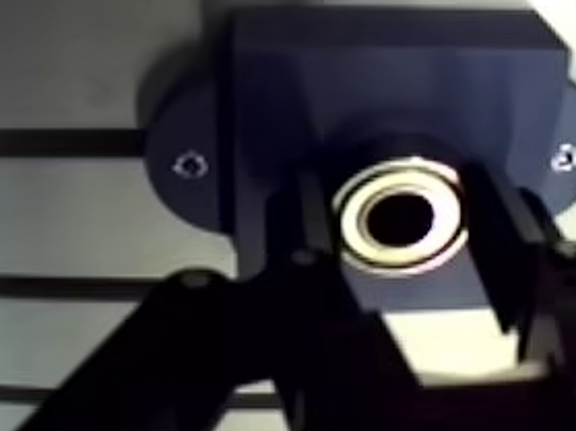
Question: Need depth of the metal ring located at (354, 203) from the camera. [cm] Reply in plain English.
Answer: Looks like 17.3 centimetres.

